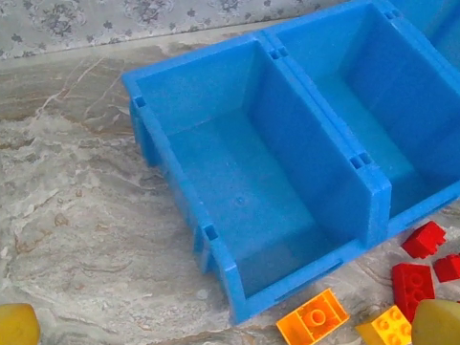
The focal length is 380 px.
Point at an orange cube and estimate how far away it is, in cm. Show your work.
Location: (322, 314)
Edge pixels: (285, 339), (339, 303)
Size in the image = √((339 - 285)² + (339 - 303)²) = 65 px
True size ≈ 6.2 cm
Distance = focal length × true size / size in the image = 380 × 6.2 / 65 = 36.2 cm
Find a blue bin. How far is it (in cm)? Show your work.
Location: (305, 138)
Edge pixels: (297, 19), (403, 228)
Size in the image = √((403 - 297)² + (228 - 19)²) = 234 px
True size ≈ 24.0 cm
Distance = focal length × true size / size in the image = 380 × 24.0 / 234 = 39.0 cm
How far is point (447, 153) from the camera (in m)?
0.41
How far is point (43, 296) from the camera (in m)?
0.36
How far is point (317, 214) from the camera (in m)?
0.40
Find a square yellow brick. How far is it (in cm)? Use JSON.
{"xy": [386, 334], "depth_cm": 33.5}
